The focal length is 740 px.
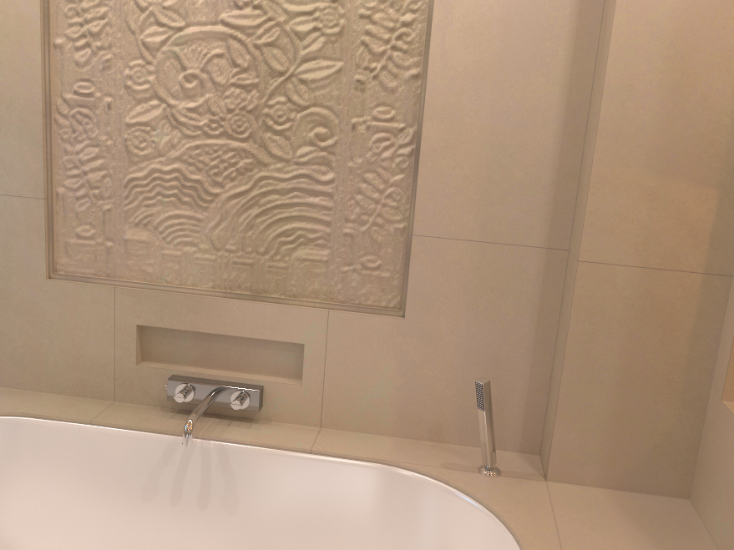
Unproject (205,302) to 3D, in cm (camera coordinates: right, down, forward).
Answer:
(-47, 8, 215)

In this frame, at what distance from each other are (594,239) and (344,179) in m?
0.68

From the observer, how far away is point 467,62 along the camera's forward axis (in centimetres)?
192

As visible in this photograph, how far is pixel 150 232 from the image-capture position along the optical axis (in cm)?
216

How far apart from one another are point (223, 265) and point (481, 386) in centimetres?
82

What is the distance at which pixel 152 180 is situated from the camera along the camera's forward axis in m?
2.12

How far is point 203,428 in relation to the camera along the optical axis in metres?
2.12

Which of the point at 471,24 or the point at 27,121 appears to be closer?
the point at 471,24

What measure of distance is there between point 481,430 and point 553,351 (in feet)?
1.02

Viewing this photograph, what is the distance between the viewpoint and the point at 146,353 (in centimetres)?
225

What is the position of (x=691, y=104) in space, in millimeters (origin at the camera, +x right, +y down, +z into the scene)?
(759, -398, 1732)

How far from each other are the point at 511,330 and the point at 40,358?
4.64ft

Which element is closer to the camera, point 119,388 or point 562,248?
point 562,248

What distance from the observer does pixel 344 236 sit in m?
2.08

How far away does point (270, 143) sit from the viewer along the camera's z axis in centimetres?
206

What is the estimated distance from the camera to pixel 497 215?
199 cm

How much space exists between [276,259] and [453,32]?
780 mm

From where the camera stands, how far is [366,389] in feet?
7.03

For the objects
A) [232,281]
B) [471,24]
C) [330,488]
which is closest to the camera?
[471,24]

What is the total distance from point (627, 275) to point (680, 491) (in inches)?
23.6

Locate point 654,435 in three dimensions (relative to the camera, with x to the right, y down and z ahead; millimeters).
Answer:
(742, 414, 1907)

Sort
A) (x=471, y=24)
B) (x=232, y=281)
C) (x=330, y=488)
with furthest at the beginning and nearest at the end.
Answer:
(x=232, y=281), (x=330, y=488), (x=471, y=24)
